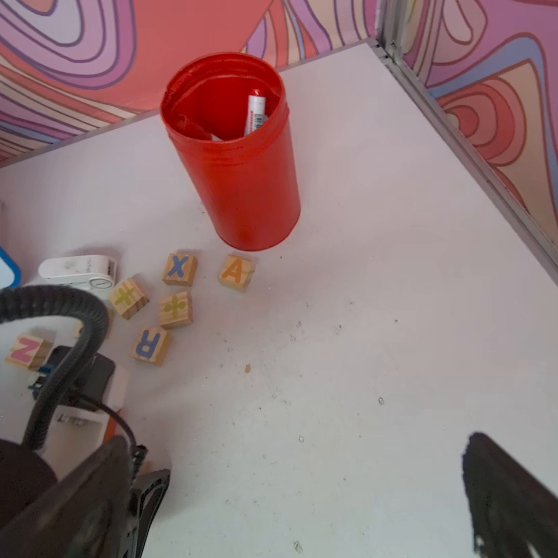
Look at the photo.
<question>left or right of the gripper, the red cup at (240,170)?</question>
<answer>left</answer>
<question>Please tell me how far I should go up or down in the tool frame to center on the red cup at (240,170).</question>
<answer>0.7 inches up</answer>
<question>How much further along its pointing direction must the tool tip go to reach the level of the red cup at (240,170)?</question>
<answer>around 9.0 inches</answer>
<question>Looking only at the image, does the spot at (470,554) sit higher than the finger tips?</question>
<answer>no</answer>
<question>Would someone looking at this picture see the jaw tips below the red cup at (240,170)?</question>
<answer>yes</answer>
